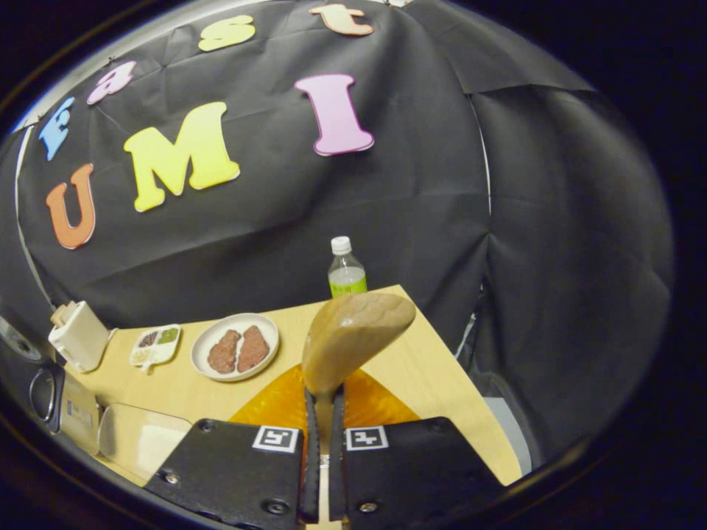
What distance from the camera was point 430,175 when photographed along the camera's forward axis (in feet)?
2.113

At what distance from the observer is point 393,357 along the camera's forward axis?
377 mm

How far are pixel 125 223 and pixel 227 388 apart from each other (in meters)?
0.641

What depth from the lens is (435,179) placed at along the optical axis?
65.1 centimetres

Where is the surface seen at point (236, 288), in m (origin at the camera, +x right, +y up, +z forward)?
(-0.353, -0.080, 0.649)

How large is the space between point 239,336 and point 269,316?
0.096m

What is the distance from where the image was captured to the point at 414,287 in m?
0.778

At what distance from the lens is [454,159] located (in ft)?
2.073

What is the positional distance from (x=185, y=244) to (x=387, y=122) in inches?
28.16

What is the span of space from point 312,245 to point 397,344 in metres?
0.394

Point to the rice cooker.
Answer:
[43,390]

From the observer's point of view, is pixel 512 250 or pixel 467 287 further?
pixel 467 287

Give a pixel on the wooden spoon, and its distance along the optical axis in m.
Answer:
(356, 336), 0.082 m

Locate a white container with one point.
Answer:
(77, 336)

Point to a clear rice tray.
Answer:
(138, 438)

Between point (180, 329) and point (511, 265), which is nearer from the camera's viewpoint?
point (180, 329)

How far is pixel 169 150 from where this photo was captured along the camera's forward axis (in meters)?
0.448

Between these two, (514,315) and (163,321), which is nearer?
(163,321)

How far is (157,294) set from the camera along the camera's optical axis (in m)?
0.571

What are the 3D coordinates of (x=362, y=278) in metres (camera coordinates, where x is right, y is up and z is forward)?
(0.015, -0.025, 0.381)

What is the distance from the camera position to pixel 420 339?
15.96 inches
